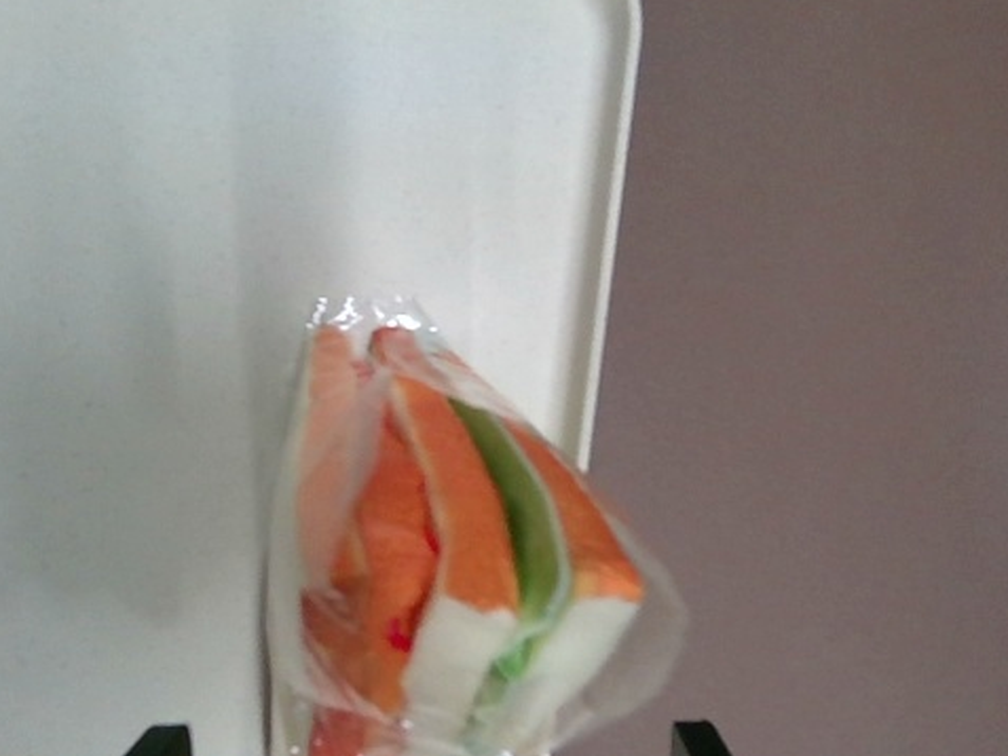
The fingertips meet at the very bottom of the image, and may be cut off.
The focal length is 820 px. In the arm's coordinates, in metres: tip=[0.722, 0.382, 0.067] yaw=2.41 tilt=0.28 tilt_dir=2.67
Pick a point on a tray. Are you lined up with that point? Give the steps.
Tray: pixel (62, 258)
Where the gripper would land: (439, 730)
Error right in the picture ≈ -0.077 m
Error up in the picture ≈ 0.100 m
Picture right, in the arm's axes = (cos(yaw), sin(yaw)) = (cos(2.41), sin(2.41)) = (-0.744, 0.668)
Picture up, in the arm's axes = (-sin(yaw), cos(yaw)) = (-0.668, -0.744)
Move = error right · picture right + error up · picture up = -0.077 · (-0.744, 0.668) + 0.100 · (-0.668, -0.744) = (-0.010, -0.126) m
New position = tip + move = (0.722, 0.382) + (-0.010, -0.126) = (0.712, 0.256) m
Distance to move = √((-0.010)² + (-0.126)²) = 0.126 m
Lined up (within 0.02 m)? 0.126 ≥ 0.02, so no
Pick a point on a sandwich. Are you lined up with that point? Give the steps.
Sandwich: pixel (438, 640)
Where the gripper would land: (439, 730)
Error right in the picture ≈ -0.005 m
Error up in the picture ≈ 0.026 m
Picture right, in the arm's axes = (cos(yaw), sin(yaw)) = (cos(2.41), sin(2.41)) = (-0.744, 0.668)
Picture up, in the arm's axes = (-sin(yaw), cos(yaw)) = (-0.668, -0.744)
Move = error right · picture right + error up · picture up = -0.005 · (-0.744, 0.668) + 0.026 · (-0.668, -0.744) = (-0.014, -0.023) m
New position = tip + move = (0.722, 0.382) + (-0.014, -0.023) = (0.708, 0.359) m
Distance to move = √((-0.014)² + (-0.023)²) = 0.027 m
Lined up (within 0.02 m)? 0.027 ≥ 0.02, so no
